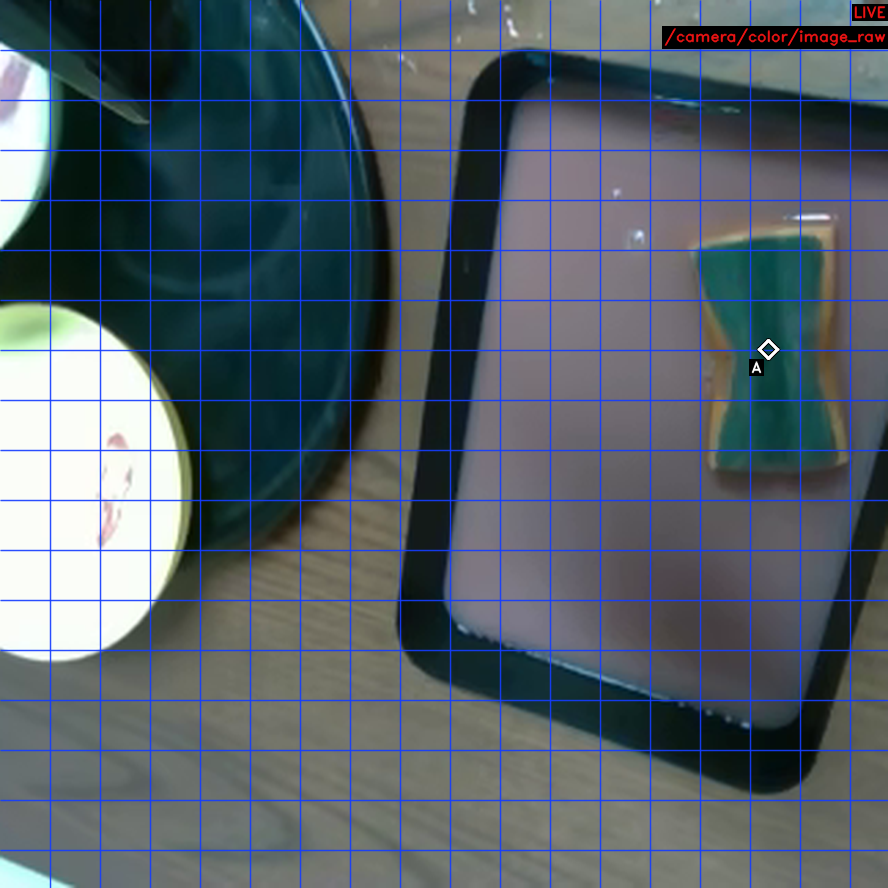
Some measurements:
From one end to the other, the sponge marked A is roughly 4 inches.
